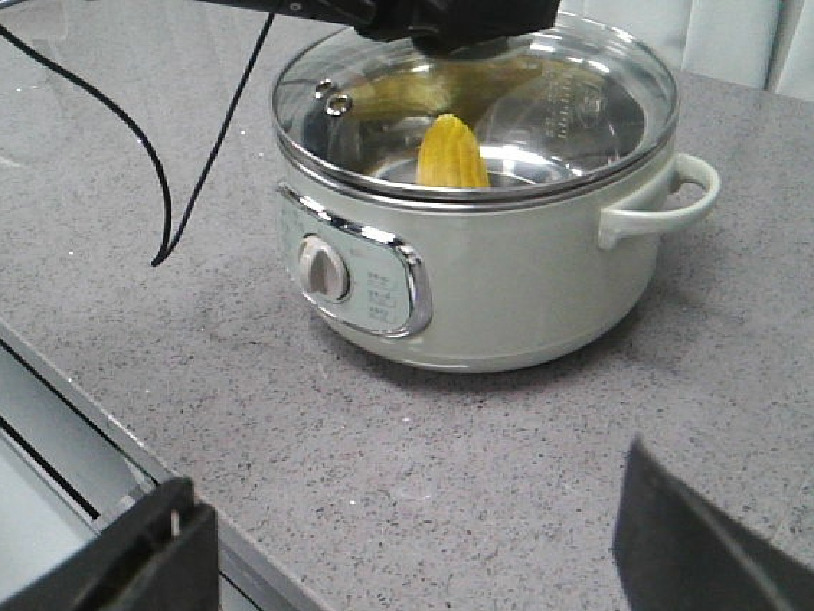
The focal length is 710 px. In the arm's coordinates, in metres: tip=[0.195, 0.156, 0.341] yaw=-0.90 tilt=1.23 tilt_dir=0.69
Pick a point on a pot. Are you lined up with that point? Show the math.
Pot: pixel (506, 274)
Where the gripper would land if lowered vertically: below the picture
Gap right in the picture ≈ 0.044 m
Gap up in the picture ≈ 0.229 m
Picture right, in the arm's axes = (cos(yaw), sin(yaw)) = (cos(-0.90), sin(-0.90)) = (0.622, -0.783)
Picture up, in the arm's axes = (-sin(yaw), cos(yaw)) = (0.783, 0.622)
Move = gap right × picture right + gap up × picture up = 0.044 × (0.622, -0.783) + 0.229 × (0.783, 0.622) = (0.207, 0.108) m
Target = tip + move = (0.195, 0.156) + (0.207, 0.108) = (0.402, 0.264) m
Distance to move = √(0.207² + 0.108²) = 0.233 m
Lined up (within 0.02 m)? 0.233 ≥ 0.02, so no
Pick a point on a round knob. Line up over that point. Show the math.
Round knob: pixel (323, 273)
Where the gripper would land if lowered vertically: below the picture
Gap right in the picture ≈ -0.055 m
Gap up in the picture ≈ 0.258 m
Picture right, in the arm's axes = (cos(yaw), sin(yaw)) = (cos(-0.90), sin(-0.90)) = (0.622, -0.783)
Picture up, in the arm's axes = (-sin(yaw), cos(yaw)) = (0.783, 0.622)
Move = gap right × picture right + gap up × picture up = -0.055 × (0.622, -0.783) + 0.258 × (0.783, 0.622) = (0.168, 0.204) m
Target = tip + move = (0.195, 0.156) + (0.168, 0.204) = (0.363, 0.360) m
Distance to move = √(0.168² + 0.204²) = 0.264 m
Lined up already (within 0.02 m)? 0.264 ≥ 0.02, so no
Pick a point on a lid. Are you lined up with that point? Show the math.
Lid: pixel (585, 82)
Where the gripper would land if lowered vertically: below the picture
Gap right in the picture ≈ 0.116 m
Gap up in the picture ≈ 0.398 m
Picture right, in the arm's axes = (cos(yaw), sin(yaw)) = (cos(-0.90), sin(-0.90)) = (0.622, -0.783)
Picture up, in the arm's axes = (-sin(yaw), cos(yaw)) = (0.783, 0.622)
Move = gap right × picture right + gap up × picture up = 0.116 × (0.622, -0.783) + 0.398 × (0.783, 0.622) = (0.384, 0.157) m
Target = tip + move = (0.195, 0.156) + (0.384, 0.157) = (0.579, 0.313) m
Distance to move = √(0.384² + 0.157²) = 0.415 m
Lined up (within 0.02 m)? 0.415 ≥ 0.02, so no
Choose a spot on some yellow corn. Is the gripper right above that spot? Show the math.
Yellow corn: pixel (451, 162)
Where the gripper would land if lowered vertically: below the picture
Gap right in the picture ≈ 0.024 m
Gap up in the picture ≈ 0.352 m
Picture right, in the arm's axes = (cos(yaw), sin(yaw)) = (cos(-0.90), sin(-0.90)) = (0.622, -0.783)
Picture up, in the arm's axes = (-sin(yaw), cos(yaw)) = (0.783, 0.622)
Move = gap right × picture right + gap up × picture up = 0.024 × (0.622, -0.783) + 0.352 × (0.783, 0.622) = (0.291, 0.200) m
Target = tip + move = (0.195, 0.156) + (0.291, 0.200) = (0.486, 0.356) m
Distance to move = √(0.291² + 0.200²) = 0.353 m
Lined up (within 0.02 m)? 0.353 ≥ 0.02, so no
